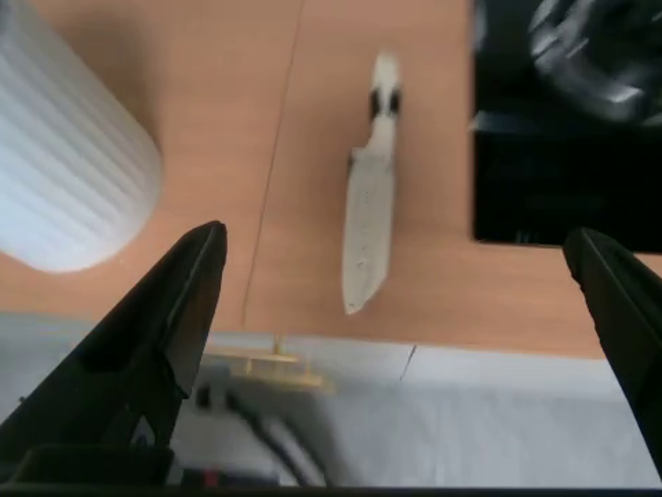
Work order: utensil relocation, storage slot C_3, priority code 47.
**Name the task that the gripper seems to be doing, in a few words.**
Reaching for a knife

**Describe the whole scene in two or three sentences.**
A pale knife-shaped object lies on a wood-toned countertop between two dark gripper fingers. A white ribbed object is at the left, and a black surface with a shiny metallic item on it is at the right. Below the counter's edge are white fronts with a gold-coloured handle, and a dark cable is visible lower down.

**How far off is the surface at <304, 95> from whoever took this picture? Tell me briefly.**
I'd estimate 48.0 cm.

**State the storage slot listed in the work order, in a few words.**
Slot C_3

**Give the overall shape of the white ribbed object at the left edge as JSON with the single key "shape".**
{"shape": "cylindrical"}

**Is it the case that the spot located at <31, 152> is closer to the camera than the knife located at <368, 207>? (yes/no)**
yes

